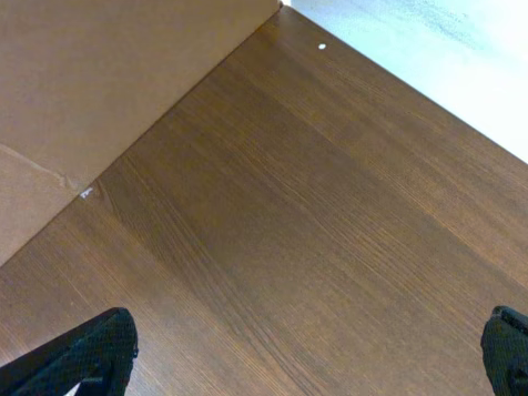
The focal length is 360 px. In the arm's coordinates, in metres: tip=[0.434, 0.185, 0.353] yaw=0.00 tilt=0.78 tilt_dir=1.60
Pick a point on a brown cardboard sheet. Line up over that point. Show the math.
Brown cardboard sheet: pixel (79, 63)
Where the gripper would land: (322, 320)
Gap right in the picture ≈ -0.266 m
Gap up in the picture ≈ 0.263 m
Picture right, in the arm's axes = (cos(yaw), sin(yaw)) = (cos(0.00), sin(0.00)) = (1.000, 0.000)
Picture up, in the arm's axes = (-sin(yaw), cos(yaw)) = (0.000, 1.000)
Move = gap right × picture right + gap up × picture up = -0.266 × (1.000, 0.000) + 0.263 × (0.000, 1.000) = (-0.266, 0.263) m
Target = tip + move = (0.434, 0.185) + (-0.266, 0.263) = (0.168, 0.448) m
Distance to move = √((-0.266)² + 0.263²) = 0.374 m
Lined up already (within 0.02 m)? 0.374 ≥ 0.02, so no
